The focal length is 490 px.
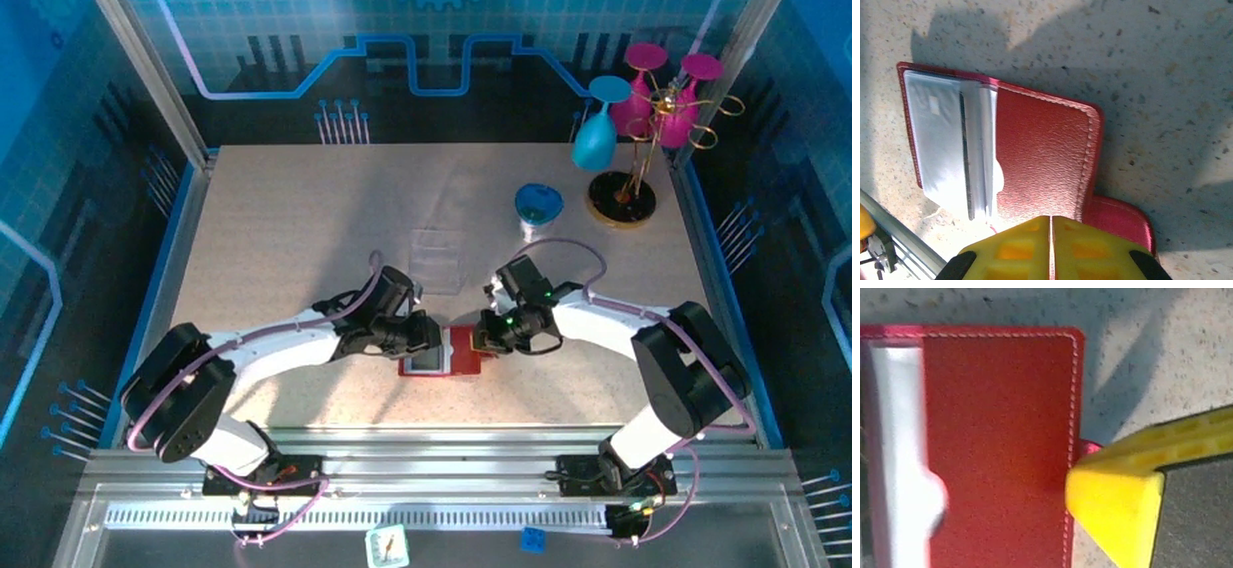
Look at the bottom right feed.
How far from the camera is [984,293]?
0.525 ft

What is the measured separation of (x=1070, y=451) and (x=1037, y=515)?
0.083ft

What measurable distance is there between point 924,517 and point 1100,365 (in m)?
0.10

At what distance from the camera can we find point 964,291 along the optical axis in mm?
154

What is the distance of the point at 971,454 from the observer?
150mm

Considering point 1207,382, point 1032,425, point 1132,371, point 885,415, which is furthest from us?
point 1207,382

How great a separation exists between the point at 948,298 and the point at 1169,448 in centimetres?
8.1

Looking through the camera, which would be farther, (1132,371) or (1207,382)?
(1207,382)

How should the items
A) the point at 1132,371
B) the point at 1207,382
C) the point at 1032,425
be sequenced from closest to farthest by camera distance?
the point at 1032,425 < the point at 1132,371 < the point at 1207,382

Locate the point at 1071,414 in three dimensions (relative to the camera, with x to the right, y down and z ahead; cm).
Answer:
(0.8, -0.4, 17.4)

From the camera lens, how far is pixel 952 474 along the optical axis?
14.7cm

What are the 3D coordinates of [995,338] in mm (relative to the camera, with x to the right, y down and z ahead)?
(-16, -26, 148)

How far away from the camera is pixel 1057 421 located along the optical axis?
0.17 meters

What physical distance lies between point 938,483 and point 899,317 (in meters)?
0.05

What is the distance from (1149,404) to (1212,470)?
11.2 cm

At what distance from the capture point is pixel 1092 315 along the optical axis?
0.20 m

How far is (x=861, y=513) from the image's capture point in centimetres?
12.3

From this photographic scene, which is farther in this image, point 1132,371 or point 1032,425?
point 1132,371

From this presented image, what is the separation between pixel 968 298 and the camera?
156 mm

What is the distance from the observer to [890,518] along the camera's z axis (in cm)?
13.2

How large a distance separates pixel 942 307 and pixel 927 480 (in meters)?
0.05

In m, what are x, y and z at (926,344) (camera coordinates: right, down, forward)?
(-0.034, -0.023, 0.135)

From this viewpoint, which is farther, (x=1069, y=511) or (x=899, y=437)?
(x=1069, y=511)
